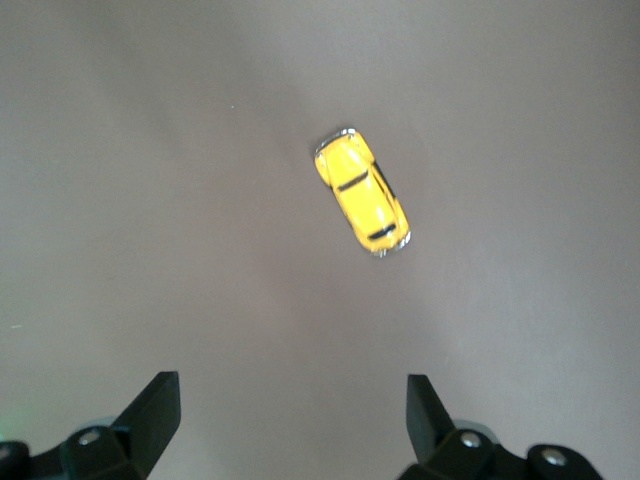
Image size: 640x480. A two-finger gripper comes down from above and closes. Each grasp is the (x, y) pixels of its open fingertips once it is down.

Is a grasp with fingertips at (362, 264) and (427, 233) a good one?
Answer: No

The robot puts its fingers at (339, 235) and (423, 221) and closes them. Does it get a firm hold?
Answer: Yes

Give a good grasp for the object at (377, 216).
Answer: [[333, 213], [397, 177]]

